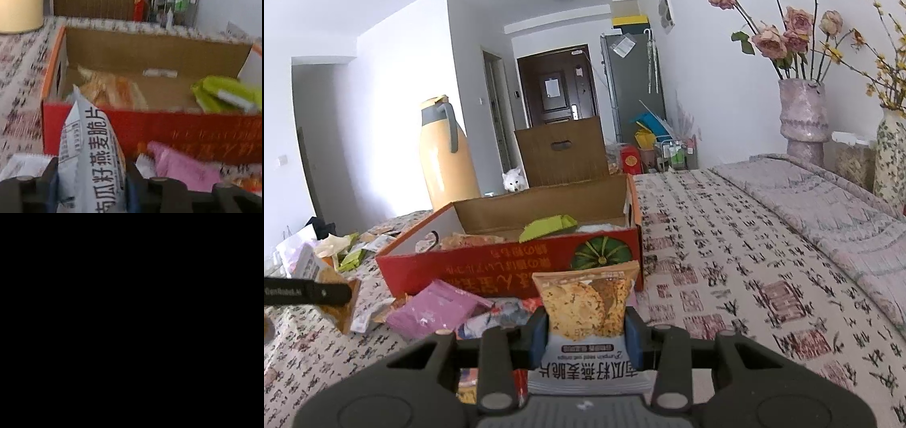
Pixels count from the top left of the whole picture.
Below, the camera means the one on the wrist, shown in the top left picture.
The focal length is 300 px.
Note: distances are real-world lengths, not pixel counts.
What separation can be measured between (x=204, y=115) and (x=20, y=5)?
0.463 m

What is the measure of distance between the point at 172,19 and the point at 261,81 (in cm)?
181.7

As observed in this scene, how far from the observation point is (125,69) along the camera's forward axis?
1.569 ft

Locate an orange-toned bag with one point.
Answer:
(115, 89)

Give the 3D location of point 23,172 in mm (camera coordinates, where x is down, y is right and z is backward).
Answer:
(62, -97, -256)

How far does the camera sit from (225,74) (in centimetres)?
50.4

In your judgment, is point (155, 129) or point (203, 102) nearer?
point (155, 129)

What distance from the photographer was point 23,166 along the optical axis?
26.4cm

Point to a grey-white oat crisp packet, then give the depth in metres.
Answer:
[88,149], 0.126 metres

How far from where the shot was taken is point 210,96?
1.246 feet

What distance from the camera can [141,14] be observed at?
6.557 feet

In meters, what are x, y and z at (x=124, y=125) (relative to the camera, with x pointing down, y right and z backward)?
(0.017, -0.005, -0.261)

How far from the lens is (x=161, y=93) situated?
436 millimetres

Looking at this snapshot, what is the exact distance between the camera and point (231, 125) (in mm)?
275

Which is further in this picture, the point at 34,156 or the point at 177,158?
the point at 34,156

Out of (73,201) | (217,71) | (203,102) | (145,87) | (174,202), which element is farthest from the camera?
(217,71)

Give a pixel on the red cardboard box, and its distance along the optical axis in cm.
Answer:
(182,132), 27.3 cm

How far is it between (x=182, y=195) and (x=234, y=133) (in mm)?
208

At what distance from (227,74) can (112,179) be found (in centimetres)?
43.1

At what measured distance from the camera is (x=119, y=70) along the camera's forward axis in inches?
18.76
